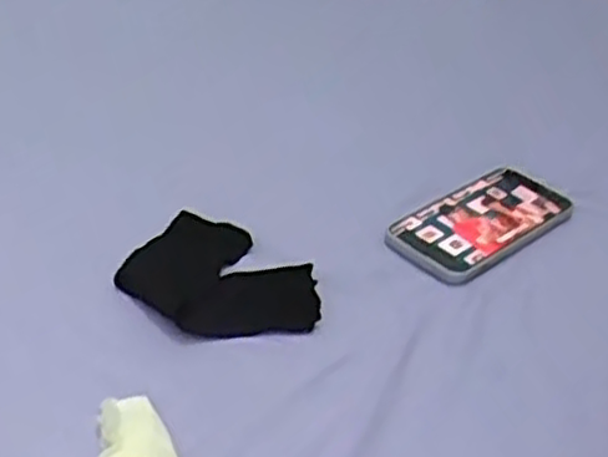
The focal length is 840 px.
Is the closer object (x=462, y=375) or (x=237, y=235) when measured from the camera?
(x=462, y=375)

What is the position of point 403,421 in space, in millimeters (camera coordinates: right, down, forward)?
(59, 114, 498)

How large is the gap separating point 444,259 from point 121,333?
246 mm

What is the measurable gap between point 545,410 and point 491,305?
4.01 inches

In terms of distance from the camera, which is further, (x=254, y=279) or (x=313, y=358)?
(x=254, y=279)

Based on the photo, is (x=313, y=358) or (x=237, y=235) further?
(x=237, y=235)

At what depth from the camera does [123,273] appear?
0.589 metres

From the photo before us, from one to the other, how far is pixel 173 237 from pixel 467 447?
0.887ft

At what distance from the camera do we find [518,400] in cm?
51.0

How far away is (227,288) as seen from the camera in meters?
0.604

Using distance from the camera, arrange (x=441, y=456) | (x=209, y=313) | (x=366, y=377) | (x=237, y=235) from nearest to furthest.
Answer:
(x=441, y=456)
(x=366, y=377)
(x=209, y=313)
(x=237, y=235)

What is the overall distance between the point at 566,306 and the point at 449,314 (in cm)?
8.2

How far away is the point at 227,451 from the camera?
48.6cm

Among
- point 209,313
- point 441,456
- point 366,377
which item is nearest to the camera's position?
point 441,456

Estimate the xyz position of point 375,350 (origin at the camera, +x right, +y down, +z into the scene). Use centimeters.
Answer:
(4.7, 8.0, 54.9)

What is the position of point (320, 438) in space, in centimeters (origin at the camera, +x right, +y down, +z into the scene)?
(1.0, 12.3, 49.2)

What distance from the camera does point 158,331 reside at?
1.833 feet

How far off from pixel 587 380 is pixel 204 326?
9.89 inches

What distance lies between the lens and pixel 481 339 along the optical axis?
0.554 meters

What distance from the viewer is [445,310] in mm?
586

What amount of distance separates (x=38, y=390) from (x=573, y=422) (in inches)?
13.03

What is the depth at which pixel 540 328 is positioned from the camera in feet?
1.841

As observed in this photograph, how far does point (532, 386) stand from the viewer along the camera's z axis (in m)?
0.517
